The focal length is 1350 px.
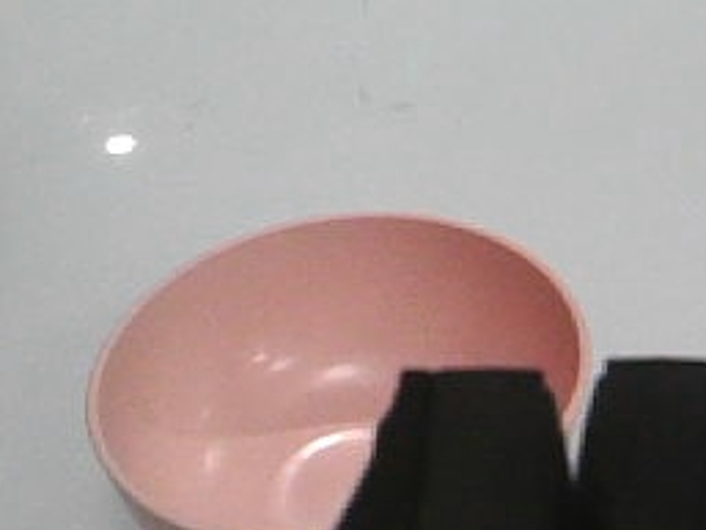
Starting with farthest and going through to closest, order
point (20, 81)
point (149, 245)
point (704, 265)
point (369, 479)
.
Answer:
point (20, 81), point (149, 245), point (704, 265), point (369, 479)

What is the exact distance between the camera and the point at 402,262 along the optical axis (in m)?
0.429

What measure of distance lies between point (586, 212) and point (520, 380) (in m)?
0.422

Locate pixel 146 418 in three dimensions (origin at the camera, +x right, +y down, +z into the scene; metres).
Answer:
(-0.056, 0.041, 0.395)

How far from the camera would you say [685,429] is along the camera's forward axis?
104 millimetres

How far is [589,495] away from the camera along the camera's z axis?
99 mm

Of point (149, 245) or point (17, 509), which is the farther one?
point (149, 245)

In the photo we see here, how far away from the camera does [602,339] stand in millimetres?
461

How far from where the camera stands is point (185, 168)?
57.2cm

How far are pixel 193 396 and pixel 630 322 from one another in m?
0.152

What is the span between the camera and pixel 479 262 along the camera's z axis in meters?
0.417

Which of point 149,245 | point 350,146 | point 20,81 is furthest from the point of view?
point 20,81

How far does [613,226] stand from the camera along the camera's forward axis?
0.511 meters

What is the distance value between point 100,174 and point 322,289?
17.6 cm

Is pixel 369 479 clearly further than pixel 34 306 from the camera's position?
No

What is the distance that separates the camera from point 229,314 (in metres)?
0.423

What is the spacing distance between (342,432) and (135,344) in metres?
0.067

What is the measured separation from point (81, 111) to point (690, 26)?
286 millimetres

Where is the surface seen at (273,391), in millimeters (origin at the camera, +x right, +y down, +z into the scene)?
(-23, 38, 426)

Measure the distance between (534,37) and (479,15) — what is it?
37 millimetres

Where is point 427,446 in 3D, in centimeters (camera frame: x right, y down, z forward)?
(0.6, 1.3, 10.2)

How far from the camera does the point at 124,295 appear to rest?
1.662ft

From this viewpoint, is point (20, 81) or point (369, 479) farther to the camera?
point (20, 81)
